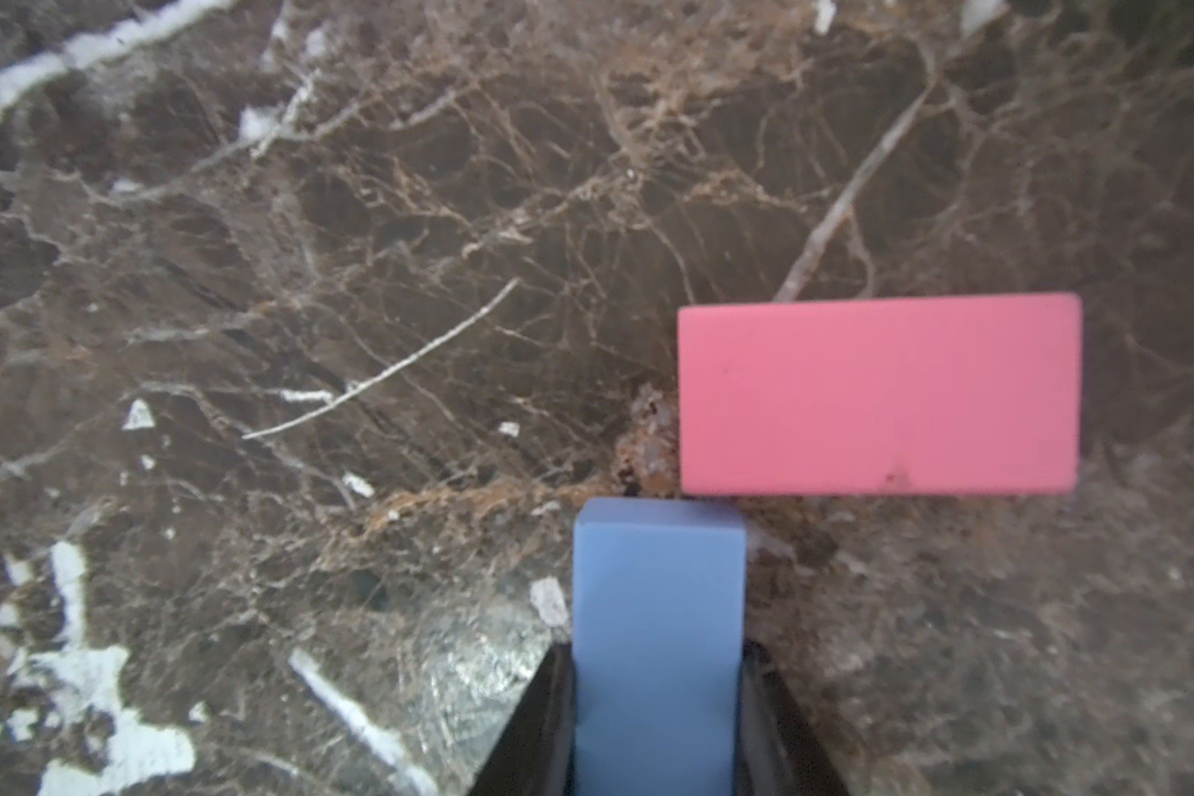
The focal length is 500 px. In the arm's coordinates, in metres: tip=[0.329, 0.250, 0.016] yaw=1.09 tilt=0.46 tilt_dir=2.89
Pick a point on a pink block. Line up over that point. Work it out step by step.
Pink block: at (879, 395)
Going straight down, the gripper lands at: (655, 672)
Offset right in the image ~ 0.036 m
Offset up in the image ~ 0.050 m
Image right, in the arm's axes = (cos(yaw), sin(yaw)) = (cos(1.09), sin(1.09)) = (0.462, 0.887)
Image up, in the arm's axes = (-sin(yaw), cos(yaw)) = (-0.887, 0.462)
Move = offset right * image right + offset up * image up = 0.036 * (0.462, 0.887) + 0.050 * (-0.887, 0.462) = (-0.028, 0.055) m
Target = tip + move = (0.329, 0.250) + (-0.028, 0.055) = (0.301, 0.305) m
Distance to move = sqrt((-0.028)**2 + 0.055**2) = 0.062 m
Lined up before moving (within 0.02 m)? 0.062 >= 0.02, so no
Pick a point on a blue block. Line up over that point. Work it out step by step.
Blue block: at (658, 581)
Going straight down, the gripper lands at: (655, 672)
Offset right in the image ~ 0.001 m
Offset up in the image ~ 0.021 m
Image right, in the arm's axes = (cos(yaw), sin(yaw)) = (cos(1.09), sin(1.09)) = (0.462, 0.887)
Image up, in the arm's axes = (-sin(yaw), cos(yaw)) = (-0.887, 0.462)
Move = offset right * image right + offset up * image up = 0.001 * (0.462, 0.887) + 0.021 * (-0.887, 0.462) = (-0.018, 0.011) m
Target = tip + move = (0.329, 0.250) + (-0.018, 0.011) = (0.311, 0.261) m
Distance to move = sqrt((-0.018)**2 + 0.011**2) = 0.021 m
Lined up before moving (within 0.02 m)? 0.021 >= 0.02, so no
